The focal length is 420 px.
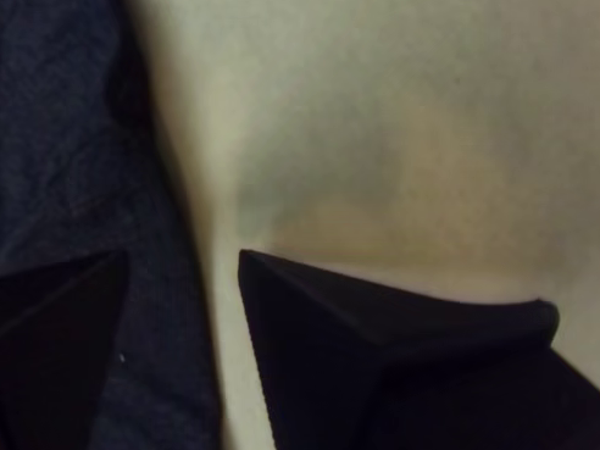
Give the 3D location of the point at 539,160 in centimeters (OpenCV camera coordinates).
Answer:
(6.8, -1.4, 10.3)

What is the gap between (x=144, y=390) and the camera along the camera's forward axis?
13.7cm

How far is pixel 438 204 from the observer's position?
4.41 inches

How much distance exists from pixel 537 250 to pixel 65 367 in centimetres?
11.7

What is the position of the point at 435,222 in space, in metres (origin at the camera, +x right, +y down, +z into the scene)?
(0.038, 0.000, 0.113)

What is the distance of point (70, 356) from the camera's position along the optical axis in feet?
0.21

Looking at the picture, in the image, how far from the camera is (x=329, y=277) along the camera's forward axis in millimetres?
81

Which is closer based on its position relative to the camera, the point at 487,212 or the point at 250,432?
the point at 487,212

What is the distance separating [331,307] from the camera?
0.06m

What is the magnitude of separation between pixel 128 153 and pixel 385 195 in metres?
0.08

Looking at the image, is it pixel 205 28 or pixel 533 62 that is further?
pixel 205 28

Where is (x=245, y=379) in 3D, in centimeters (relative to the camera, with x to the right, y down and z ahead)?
(-1.5, 5.2, 13.3)

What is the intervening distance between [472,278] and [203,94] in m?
0.10

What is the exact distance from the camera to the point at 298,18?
0.12 m

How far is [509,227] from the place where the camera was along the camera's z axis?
0.352 feet

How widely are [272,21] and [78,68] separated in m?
0.07

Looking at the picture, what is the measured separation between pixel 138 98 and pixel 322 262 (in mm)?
78

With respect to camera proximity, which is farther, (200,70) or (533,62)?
(200,70)

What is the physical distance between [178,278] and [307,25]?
88mm

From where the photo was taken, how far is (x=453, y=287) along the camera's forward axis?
11.3cm

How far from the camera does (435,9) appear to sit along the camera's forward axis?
4.10 inches
